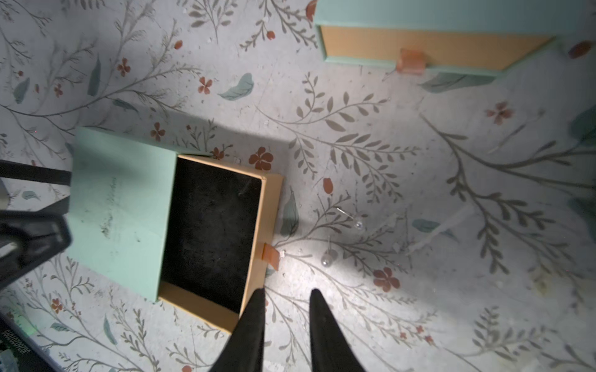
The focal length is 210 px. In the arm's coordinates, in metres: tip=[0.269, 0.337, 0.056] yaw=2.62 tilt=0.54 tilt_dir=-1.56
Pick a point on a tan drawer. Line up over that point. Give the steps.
Tan drawer: pixel (270, 206)
Where the gripper would land: (310, 264)
Error right in the picture: about -0.020 m
Error up in the picture: about 0.037 m
Picture right, in the arm's axes = (cos(yaw), sin(yaw)) = (cos(2.62), sin(2.62)) = (-0.867, 0.498)
Picture up, in the arm's axes = (-sin(yaw), cos(yaw)) = (-0.498, -0.867)
Move = error right * picture right + error up * picture up = -0.020 * (-0.867, 0.498) + 0.037 * (-0.498, -0.867) = (-0.001, -0.042) m
New position = tip + move = (0.269, 0.337) + (-0.001, -0.042) = (0.268, 0.295) m
Length of the move = sqrt((-0.001)^2 + (-0.042)^2) = 0.042 m
Lined up before moving (within 0.02 m)? 0.042 >= 0.02, so no
